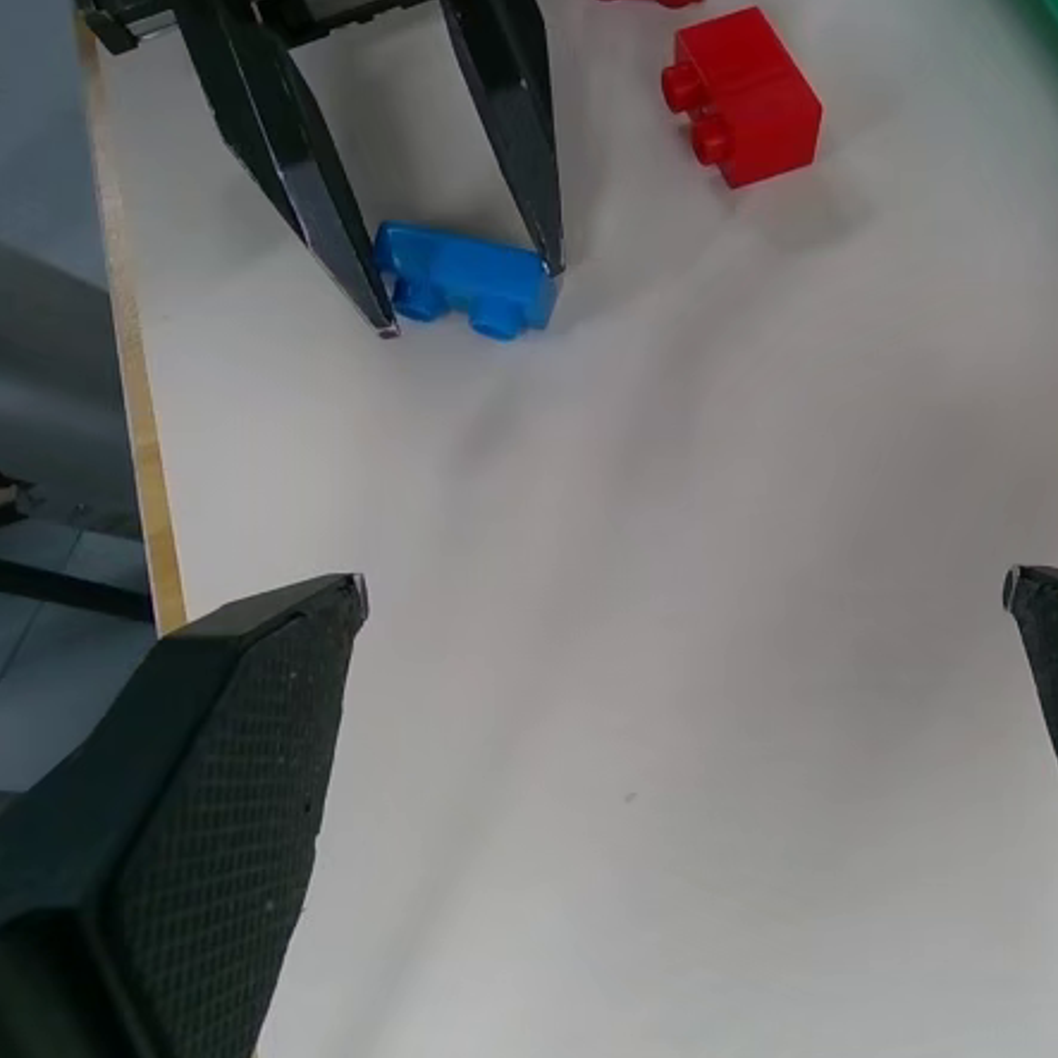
Prompt: Find the true width of the red block at (736,82). A rough figure will do.
Response: About 24 mm.

Prompt: dist the red block at (736,82) to the small blue block at (445,273)? A rough figure will do.
Response: About 71 mm.

Prompt: How long is the red block at (736,82) please? A rough figure will do.
Response: About 35 mm.

Prompt: From where this photo was taken, how far away is the small blue block at (445,273)? A rough figure will do.
Response: About 177 mm.

